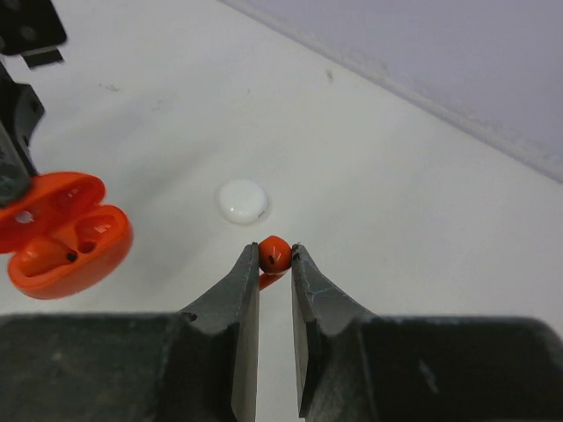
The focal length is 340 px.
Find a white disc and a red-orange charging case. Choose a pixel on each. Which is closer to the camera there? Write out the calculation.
White disc: pixel (243, 201), depth ~ 33.8 cm
Red-orange charging case: pixel (69, 239), depth ~ 14.1 cm
Comparison: 14.1 < 33.8
Closer to the camera: red-orange charging case
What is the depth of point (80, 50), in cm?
46.9
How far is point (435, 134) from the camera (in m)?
0.453
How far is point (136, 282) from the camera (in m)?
0.296
